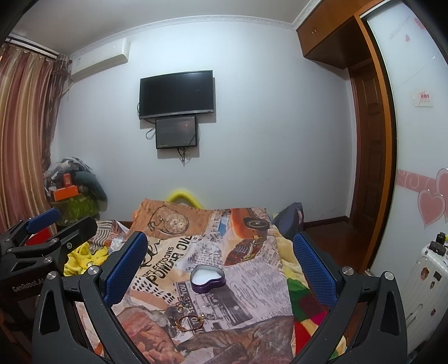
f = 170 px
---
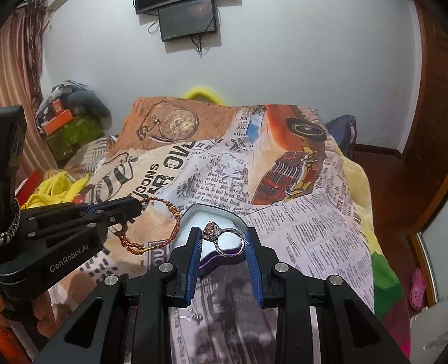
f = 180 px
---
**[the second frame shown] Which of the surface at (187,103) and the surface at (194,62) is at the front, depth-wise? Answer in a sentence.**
Depth-wise, of the surface at (187,103) and the surface at (194,62), the nearer is the surface at (187,103).

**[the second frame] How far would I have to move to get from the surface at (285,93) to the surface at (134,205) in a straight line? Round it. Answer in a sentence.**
Taking depth into account, the surface at (285,93) and the surface at (134,205) are 137 cm apart.

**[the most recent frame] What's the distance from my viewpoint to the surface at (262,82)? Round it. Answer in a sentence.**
The z-distance from the camera to the surface at (262,82) is 117 cm.

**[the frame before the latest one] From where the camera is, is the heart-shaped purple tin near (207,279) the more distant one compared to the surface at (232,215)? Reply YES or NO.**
NO

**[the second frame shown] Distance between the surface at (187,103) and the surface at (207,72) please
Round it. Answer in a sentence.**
The distance separating the surface at (187,103) and the surface at (207,72) is roughly 67 cm.

